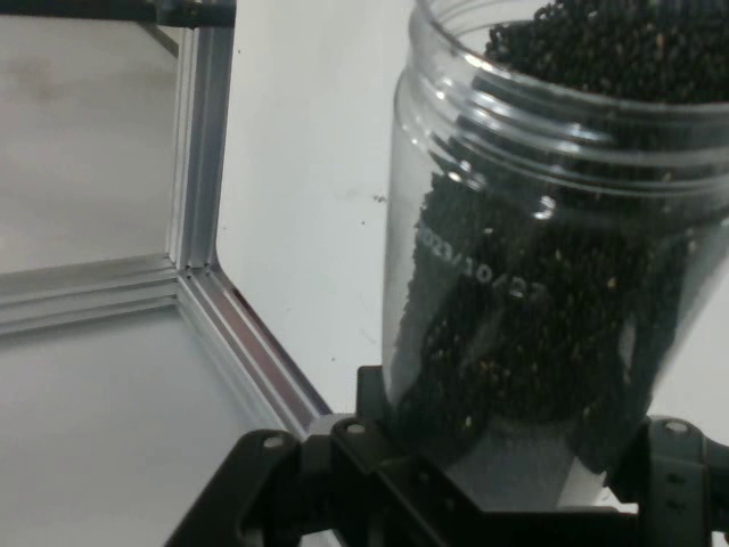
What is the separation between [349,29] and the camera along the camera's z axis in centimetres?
52.5

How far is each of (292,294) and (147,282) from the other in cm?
43.6

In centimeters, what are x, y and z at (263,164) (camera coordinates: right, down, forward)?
(-9.9, -10.7, 67.4)

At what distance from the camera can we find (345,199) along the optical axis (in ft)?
1.845

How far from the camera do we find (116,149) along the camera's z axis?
151.7 cm

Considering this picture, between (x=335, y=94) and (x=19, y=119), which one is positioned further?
(x=19, y=119)

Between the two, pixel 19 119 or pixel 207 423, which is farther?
pixel 19 119

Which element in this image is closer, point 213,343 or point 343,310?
point 343,310

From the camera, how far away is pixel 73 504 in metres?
0.723

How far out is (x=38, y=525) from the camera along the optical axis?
691 millimetres

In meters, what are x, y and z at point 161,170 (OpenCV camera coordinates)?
(-0.435, -0.221, 1.480)

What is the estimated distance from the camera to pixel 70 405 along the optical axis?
83.8cm

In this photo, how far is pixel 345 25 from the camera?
1.730 feet

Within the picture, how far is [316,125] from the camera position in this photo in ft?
1.915

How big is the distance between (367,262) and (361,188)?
59 millimetres

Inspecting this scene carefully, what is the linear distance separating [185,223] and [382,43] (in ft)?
1.915

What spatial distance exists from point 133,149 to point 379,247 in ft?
3.809
